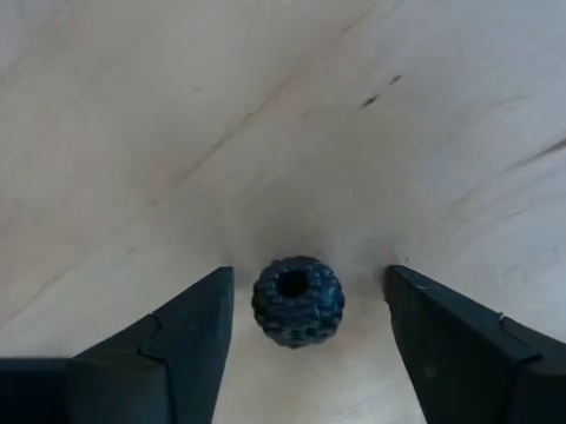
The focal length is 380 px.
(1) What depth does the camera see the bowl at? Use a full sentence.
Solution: I can't answer that: there isn't a bowl in the photo.
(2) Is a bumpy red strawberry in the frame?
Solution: No.
